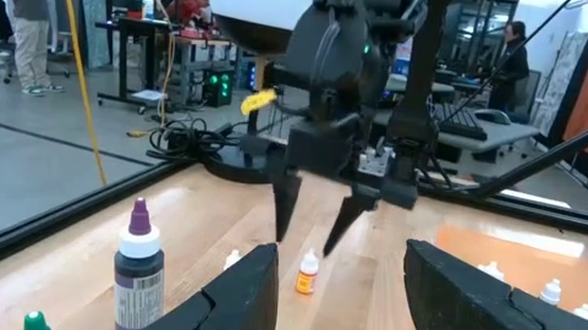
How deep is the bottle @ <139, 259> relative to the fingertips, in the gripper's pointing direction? about 0.145 m
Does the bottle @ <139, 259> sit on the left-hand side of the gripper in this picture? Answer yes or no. yes
